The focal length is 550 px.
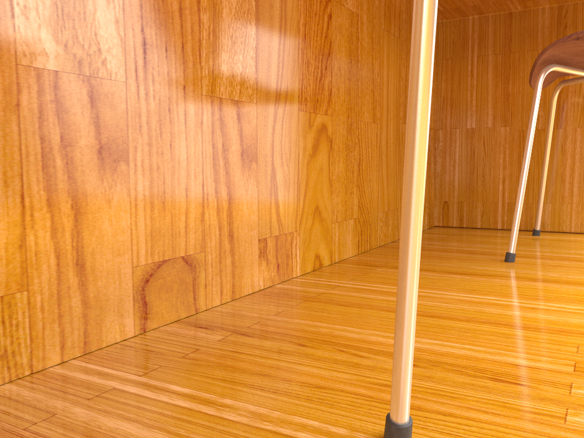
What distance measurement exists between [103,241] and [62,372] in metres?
0.12

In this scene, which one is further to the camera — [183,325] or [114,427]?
[183,325]

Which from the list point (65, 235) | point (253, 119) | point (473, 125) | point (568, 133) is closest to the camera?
point (65, 235)

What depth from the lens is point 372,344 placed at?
0.54m

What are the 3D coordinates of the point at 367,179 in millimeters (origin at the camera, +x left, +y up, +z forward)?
(-150, 79, 1100)

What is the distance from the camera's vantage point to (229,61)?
69 centimetres

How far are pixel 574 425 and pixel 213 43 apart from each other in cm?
53

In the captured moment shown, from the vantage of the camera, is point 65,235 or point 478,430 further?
point 65,235

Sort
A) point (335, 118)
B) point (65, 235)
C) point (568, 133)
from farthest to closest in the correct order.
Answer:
point (568, 133)
point (335, 118)
point (65, 235)

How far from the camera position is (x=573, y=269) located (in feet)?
2.99

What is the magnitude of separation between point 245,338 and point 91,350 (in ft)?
0.48

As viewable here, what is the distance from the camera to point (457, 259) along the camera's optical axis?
1015mm

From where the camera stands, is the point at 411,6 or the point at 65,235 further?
the point at 411,6

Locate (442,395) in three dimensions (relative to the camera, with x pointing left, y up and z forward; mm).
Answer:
(-114, -134, 421)

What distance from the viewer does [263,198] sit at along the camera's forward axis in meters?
0.77

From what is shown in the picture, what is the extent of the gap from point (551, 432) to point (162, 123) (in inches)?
17.8

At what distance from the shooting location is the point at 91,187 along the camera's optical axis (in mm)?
511

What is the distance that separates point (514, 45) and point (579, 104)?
0.22 meters

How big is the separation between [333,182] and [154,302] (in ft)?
1.51

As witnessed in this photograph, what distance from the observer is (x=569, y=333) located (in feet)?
1.88

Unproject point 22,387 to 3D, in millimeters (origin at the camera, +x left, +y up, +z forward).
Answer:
(215, -134, 438)

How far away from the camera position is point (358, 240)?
107cm

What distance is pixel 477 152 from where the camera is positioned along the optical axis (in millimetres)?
1468
